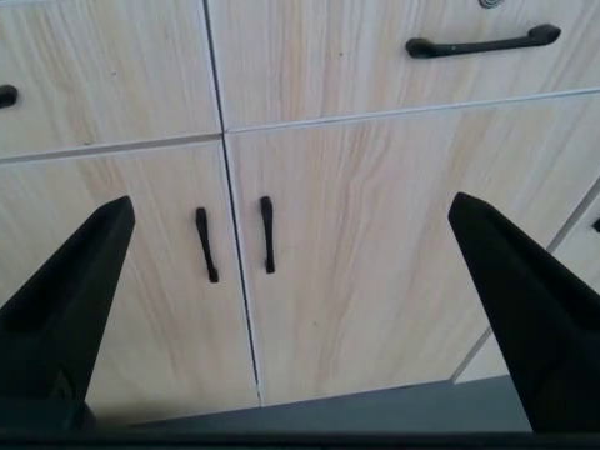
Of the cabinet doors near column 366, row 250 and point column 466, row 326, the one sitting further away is point column 466, row 326.
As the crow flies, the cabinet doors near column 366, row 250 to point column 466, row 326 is 16 inches.
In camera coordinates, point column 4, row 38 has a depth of 10 inches.
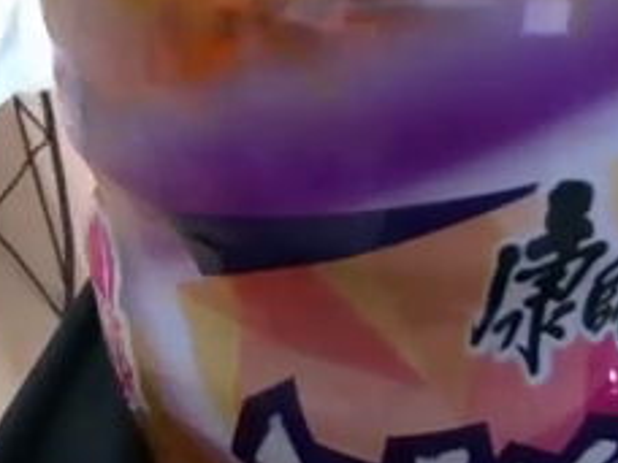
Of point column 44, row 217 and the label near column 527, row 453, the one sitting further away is point column 44, row 217.
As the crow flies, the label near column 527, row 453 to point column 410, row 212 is 1 inch.
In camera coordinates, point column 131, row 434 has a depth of 3 inches.
